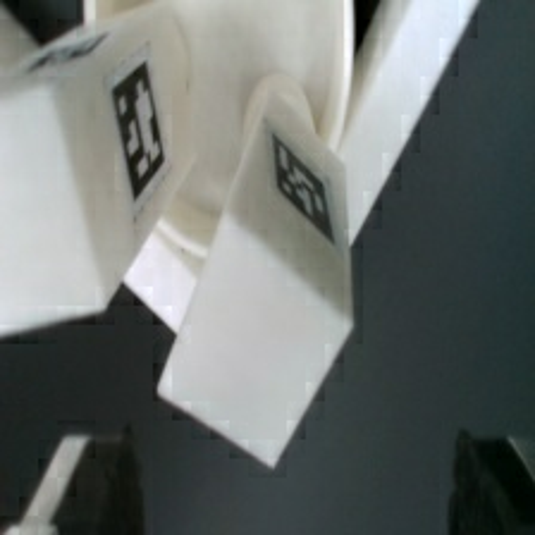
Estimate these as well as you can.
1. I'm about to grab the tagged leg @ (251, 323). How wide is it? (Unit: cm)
The real-world width of the tagged leg @ (251, 323) is close to 3.6 centimetres.
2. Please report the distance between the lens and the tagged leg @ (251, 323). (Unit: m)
The tagged leg @ (251, 323) lies at roughly 0.089 metres from the camera.
